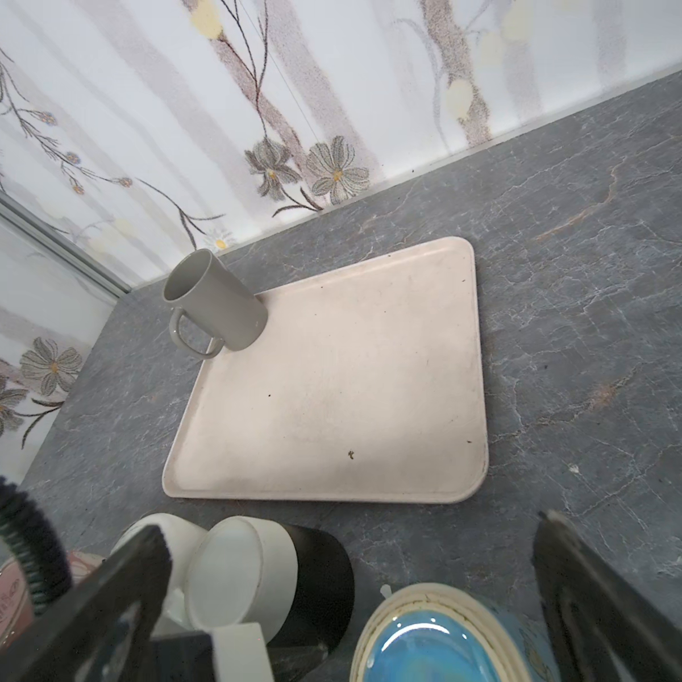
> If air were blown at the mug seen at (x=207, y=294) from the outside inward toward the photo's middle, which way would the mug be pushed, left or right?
right
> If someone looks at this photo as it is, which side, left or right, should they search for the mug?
left
